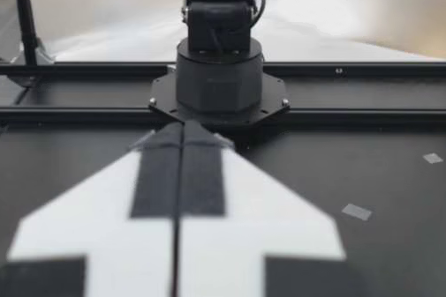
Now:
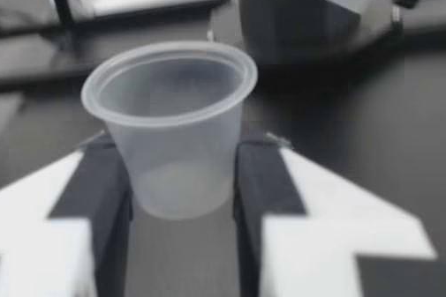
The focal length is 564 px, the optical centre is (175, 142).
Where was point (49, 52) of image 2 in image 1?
[16, 92]
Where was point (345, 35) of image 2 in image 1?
[249, 110]
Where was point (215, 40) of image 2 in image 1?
[155, 100]
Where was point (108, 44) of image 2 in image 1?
[67, 91]
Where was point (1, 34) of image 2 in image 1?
out of view
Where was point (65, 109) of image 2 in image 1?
[35, 142]
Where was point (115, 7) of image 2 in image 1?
[72, 60]
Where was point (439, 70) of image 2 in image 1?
[310, 143]
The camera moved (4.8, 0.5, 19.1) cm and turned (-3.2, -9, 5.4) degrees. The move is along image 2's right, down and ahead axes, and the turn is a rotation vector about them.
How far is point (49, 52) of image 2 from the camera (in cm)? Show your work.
Same point in image 1: (16, 92)
Lens distortion: small
With the camera's turn undone = (16, 92) rotated by (3.2, 9, -5.4) degrees = (102, 73)
Shift in x = 102 - 49 = 53 px
Pixels from centre = 102 - 175 = -73 px
Depth = (focal length · move right - pixels from centre · move ahead) / shift = (564 · 4.8 - (-73) · 19.1) / 53 = (2707.2 - (-1394.3)) / 53 = 4101.5 / 53 = 77.4 cm
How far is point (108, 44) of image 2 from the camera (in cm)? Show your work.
Same point in image 1: (67, 91)
Lens distortion: small
With the camera's turn undone = (67, 91) rotated by (3.2, 9, -5.4) degrees = (151, 66)
Shift in x = 151 - 108 = 43 px
Pixels from centre = 151 - 175 = -24 px
Depth = (focal length · move right - pixels from centre · move ahead) / shift = (564 · 4.8 - (-24) · 19.1) / 43 = (2707.2 - (-458.4)) / 43 = 3165.6 / 43 = 73.6 cm
